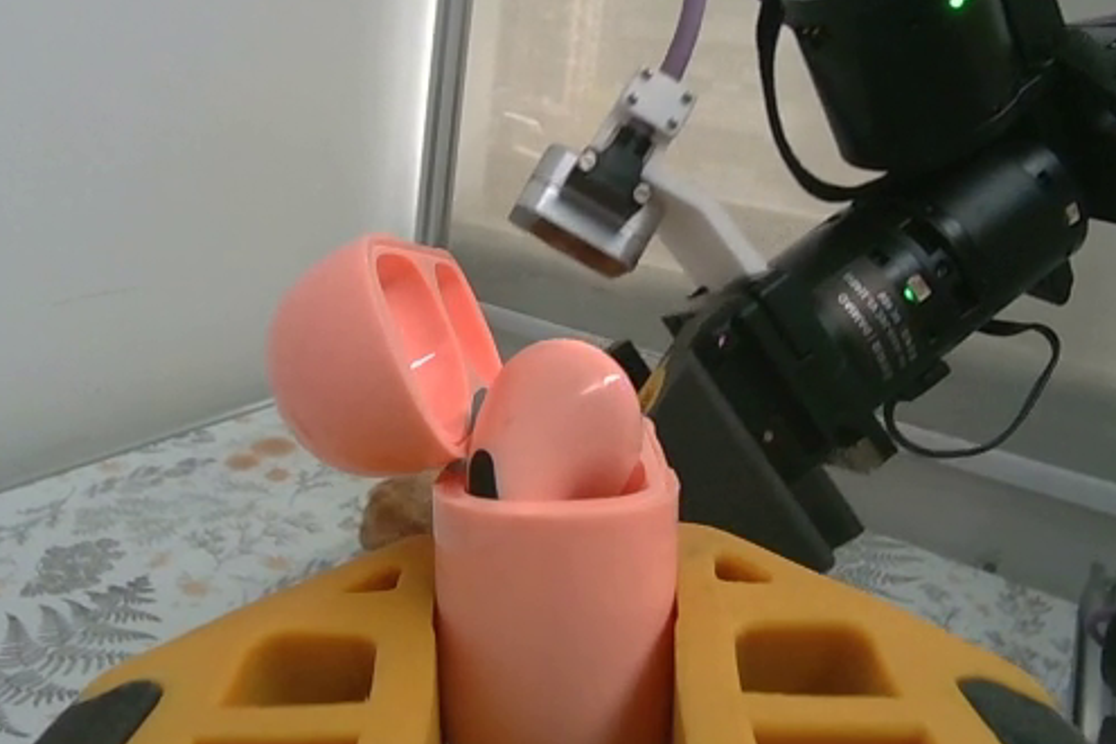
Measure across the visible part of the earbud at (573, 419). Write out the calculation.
Physical size ~ 1.4 cm
Endpoints: (476, 419), (643, 419)
Size in the image = 643 - 476 = 167 px
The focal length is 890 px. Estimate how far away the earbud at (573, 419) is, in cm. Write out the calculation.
Distance from the camera = focal length * physical size / size in the image = 890 * 1.4 / 167 = 7.5 cm
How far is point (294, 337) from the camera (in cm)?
7.2
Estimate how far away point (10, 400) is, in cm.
72.8
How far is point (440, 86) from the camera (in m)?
1.043
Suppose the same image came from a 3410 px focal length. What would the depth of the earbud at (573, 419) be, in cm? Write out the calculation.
Distance from the camera = focal length * physical size / size in the image = 3410 * 1.4 / 167 = 28.6 cm
